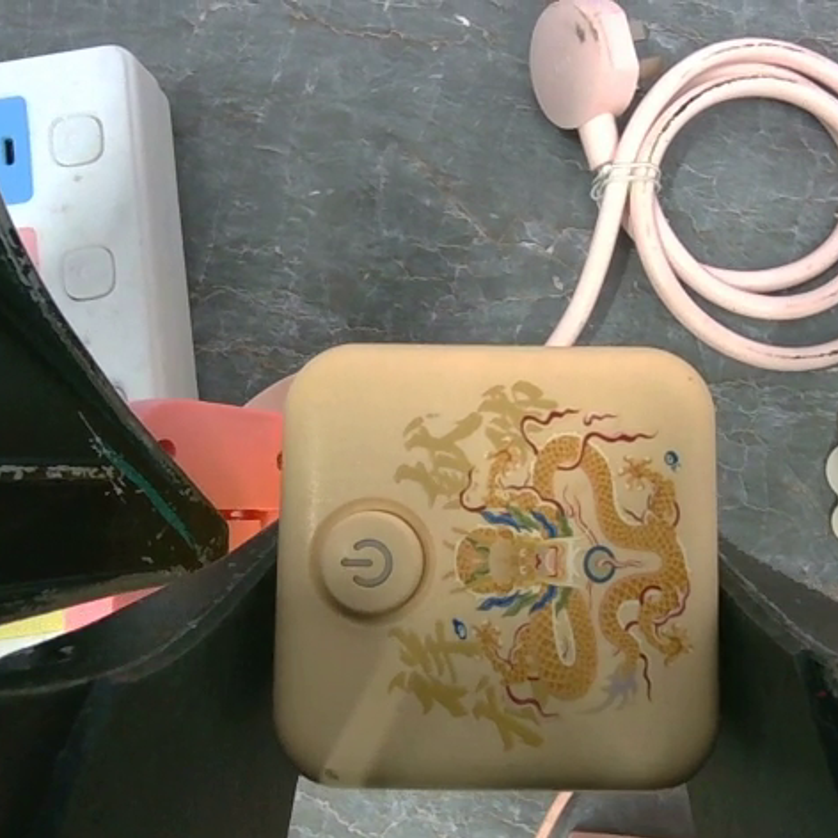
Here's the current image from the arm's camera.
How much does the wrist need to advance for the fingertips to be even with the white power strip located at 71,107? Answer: 0.139 m.
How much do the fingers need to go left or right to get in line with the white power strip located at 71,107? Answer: Left: 0.127 m.
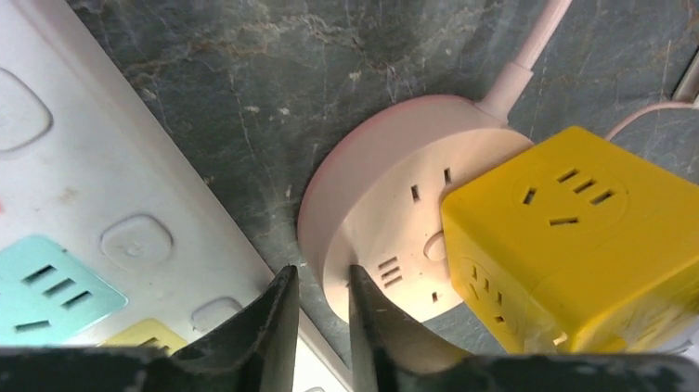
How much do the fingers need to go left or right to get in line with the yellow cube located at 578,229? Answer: Right: 0.073 m.
